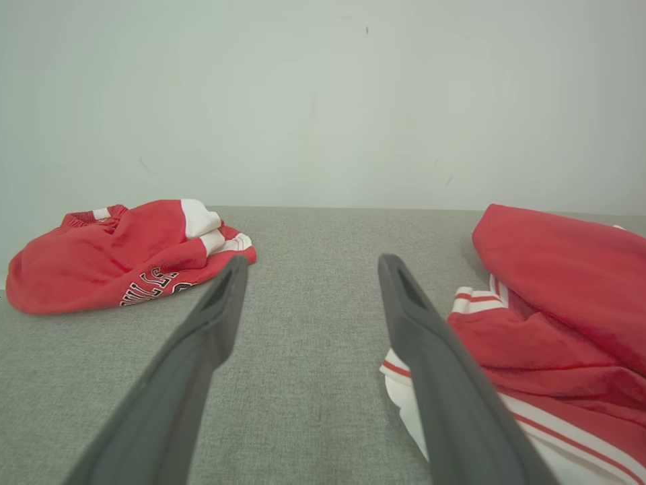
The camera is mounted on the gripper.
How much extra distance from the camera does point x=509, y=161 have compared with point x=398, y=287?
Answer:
approx. 54.4 cm
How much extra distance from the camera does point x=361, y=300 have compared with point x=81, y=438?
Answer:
approx. 10.5 cm
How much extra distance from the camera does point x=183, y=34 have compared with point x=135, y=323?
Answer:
approx. 26.6 cm
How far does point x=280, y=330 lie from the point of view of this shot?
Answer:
approx. 25.3 cm
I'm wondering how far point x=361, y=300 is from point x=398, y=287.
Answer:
approx. 19.6 cm
